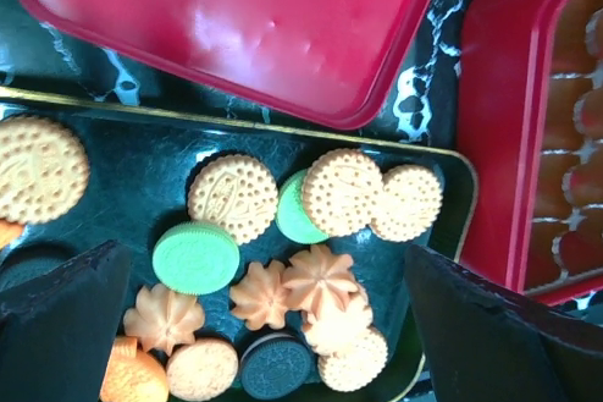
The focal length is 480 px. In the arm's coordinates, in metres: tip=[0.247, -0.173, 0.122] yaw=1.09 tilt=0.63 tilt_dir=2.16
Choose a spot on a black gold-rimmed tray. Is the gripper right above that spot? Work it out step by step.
Black gold-rimmed tray: at (116, 154)
Where the gripper would land: (207, 170)
Gap right in the picture ≈ -0.041 m
Gap up in the picture ≈ 0.008 m
Picture right, in the arm's axes = (cos(yaw), sin(yaw)) = (cos(1.09), sin(1.09)) = (0.462, 0.887)
Picture up, in the arm's axes = (-sin(yaw), cos(yaw)) = (-0.887, 0.462)
Move = gap right × picture right + gap up × picture up = -0.041 × (0.462, 0.887) + 0.008 × (-0.887, 0.462) = (-0.026, -0.033) m
Goal = tip + move = (0.247, -0.173) + (-0.026, -0.033) = (0.221, -0.206) m
Distance to move = √((-0.026)² + (-0.033)²) = 0.042 m
Lined up (within 0.02 m)? 0.042 ≥ 0.02, so no
